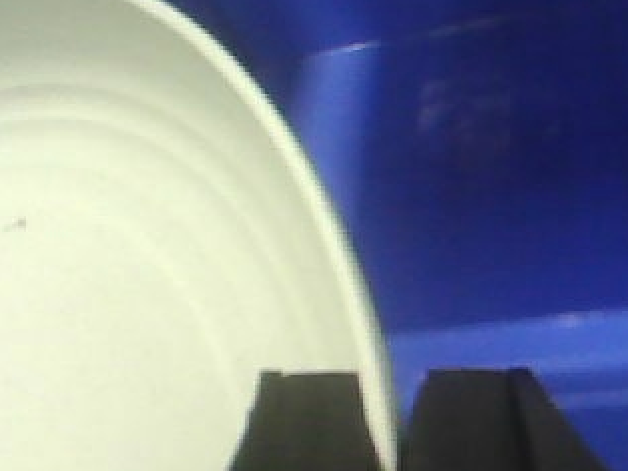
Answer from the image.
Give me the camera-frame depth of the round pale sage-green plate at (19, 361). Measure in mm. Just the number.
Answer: 195
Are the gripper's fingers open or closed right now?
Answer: The fingers are open, with a gap between them.
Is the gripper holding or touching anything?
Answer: The rim of the pale dish runs between the fingers, but it isn't clear whether they are gripping it.
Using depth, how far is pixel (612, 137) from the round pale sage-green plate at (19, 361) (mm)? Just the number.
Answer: 440
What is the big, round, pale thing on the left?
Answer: It looks like a plate or shallow dish with a raised rim.
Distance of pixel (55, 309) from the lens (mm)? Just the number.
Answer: 192
